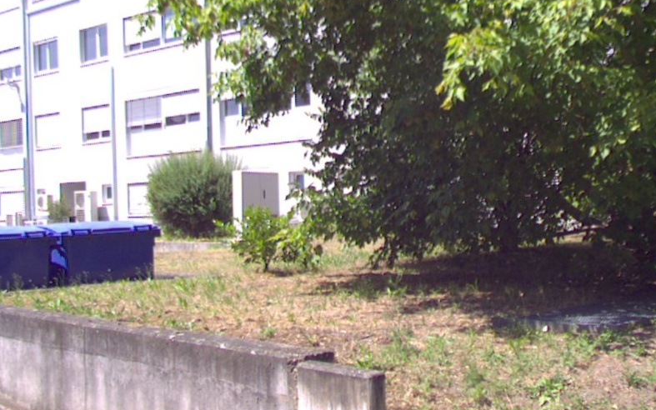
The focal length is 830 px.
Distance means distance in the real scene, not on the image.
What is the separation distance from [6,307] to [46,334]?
0.86 m

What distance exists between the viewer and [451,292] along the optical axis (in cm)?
665

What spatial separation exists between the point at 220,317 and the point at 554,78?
8.98ft

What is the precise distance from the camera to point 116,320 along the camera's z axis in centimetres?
548

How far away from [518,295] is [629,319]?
1662mm

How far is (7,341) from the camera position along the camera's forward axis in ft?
21.0

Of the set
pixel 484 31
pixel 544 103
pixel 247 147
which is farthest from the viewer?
pixel 247 147

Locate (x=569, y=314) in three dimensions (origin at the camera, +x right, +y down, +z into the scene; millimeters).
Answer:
(1536, 674, 5189)

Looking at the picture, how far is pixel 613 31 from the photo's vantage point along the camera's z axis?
4.87 meters

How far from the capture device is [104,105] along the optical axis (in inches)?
1295

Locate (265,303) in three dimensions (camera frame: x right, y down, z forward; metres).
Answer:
(-0.47, 0.74, 6.37)

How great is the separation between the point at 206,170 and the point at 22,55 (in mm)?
18289

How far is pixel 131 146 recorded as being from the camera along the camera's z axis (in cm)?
3209

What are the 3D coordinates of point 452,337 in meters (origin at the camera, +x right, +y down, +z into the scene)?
(0.70, 0.72, 4.59)

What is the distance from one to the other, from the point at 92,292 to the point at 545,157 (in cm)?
408

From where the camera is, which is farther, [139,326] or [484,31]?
[139,326]

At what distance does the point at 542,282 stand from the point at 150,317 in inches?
143

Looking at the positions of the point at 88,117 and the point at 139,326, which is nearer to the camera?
the point at 139,326

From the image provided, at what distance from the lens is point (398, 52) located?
27.2 ft

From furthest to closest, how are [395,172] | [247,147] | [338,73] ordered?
[247,147] → [395,172] → [338,73]

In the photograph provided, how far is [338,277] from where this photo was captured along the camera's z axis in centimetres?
862

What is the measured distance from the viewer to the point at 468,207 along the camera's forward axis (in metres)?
7.11

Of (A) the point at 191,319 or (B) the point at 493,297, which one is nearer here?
(A) the point at 191,319
